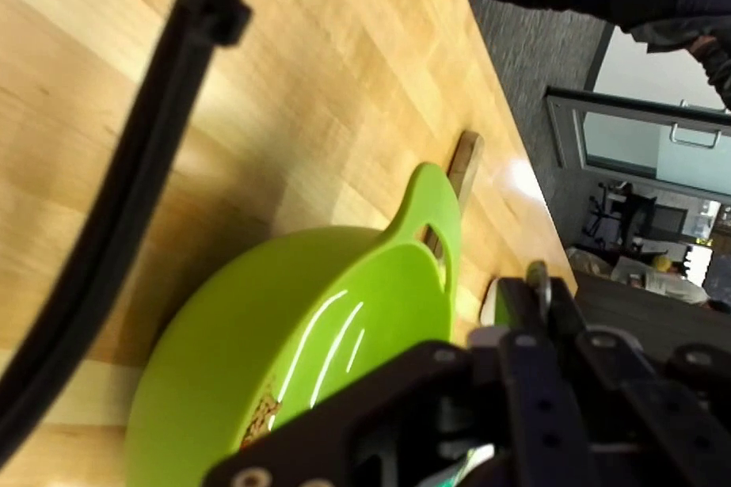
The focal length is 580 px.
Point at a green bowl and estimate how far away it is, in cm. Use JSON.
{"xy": [329, 274], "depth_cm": 21.9}
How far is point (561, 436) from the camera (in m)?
0.09
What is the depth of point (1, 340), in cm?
20.0
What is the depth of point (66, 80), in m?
0.20
